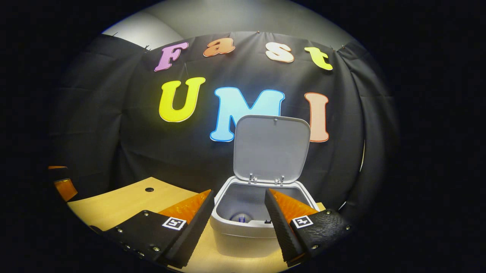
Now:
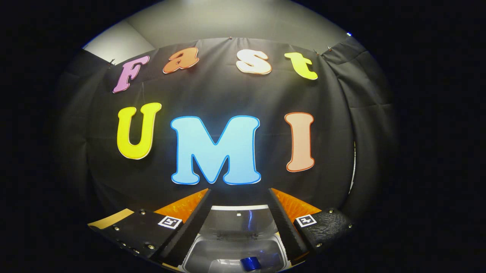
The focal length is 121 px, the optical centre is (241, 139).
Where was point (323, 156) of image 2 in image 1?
[336, 133]
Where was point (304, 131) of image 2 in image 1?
[320, 108]
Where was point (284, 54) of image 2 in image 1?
[304, 48]
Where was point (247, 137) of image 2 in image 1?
[275, 105]
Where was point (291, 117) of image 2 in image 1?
[309, 96]
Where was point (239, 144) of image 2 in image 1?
[268, 111]
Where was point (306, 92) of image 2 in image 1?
[322, 79]
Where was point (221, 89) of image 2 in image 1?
[255, 70]
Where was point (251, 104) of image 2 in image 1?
[278, 82]
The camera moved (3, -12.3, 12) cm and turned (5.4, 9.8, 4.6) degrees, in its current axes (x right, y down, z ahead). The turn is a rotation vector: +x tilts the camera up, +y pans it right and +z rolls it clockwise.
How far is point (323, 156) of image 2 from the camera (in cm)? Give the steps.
In image 1: (336, 133)
Lens distortion: too large to triangulate
Estimated depth: about 48.3 cm
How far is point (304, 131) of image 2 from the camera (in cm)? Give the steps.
In image 1: (320, 108)
Lens distortion: too large to triangulate
Estimated depth: about 48.1 cm
